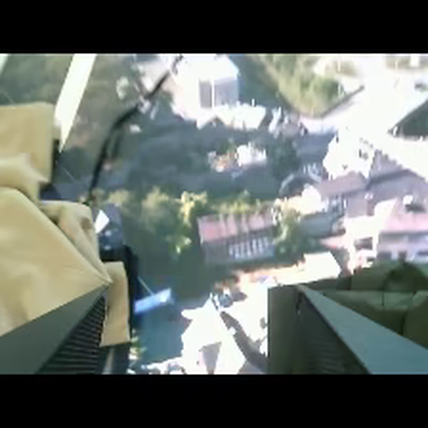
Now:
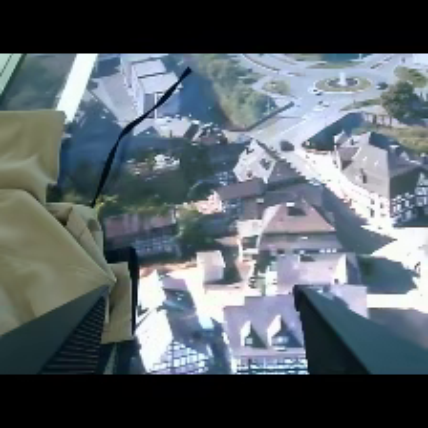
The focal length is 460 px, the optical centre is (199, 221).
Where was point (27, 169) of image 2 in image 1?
[18, 166]
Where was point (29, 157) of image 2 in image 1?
[18, 154]
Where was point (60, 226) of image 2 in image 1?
[51, 225]
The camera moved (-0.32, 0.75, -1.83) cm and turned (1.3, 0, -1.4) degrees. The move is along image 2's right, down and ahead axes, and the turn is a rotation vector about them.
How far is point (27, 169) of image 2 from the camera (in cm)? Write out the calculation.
Match in image 1: (18, 166)
Lens distortion: small
Without the rotation = (18, 166) rotated by (-1.3, 0, 1.4) degrees = (20, 172)
Disparity in x = 20 − 27 = -7 px, too small to triangulate
Depth by eye ≈ 59.6 cm
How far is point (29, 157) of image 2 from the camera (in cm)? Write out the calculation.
Match in image 1: (18, 154)
Lens distortion: small
Without the rotation = (18, 154) rotated by (-1.3, 0, 1.4) degrees = (20, 160)
Disparity in x = 20 − 29 = -9 px, too small to triangulate
Depth by eye ≈ 63.7 cm
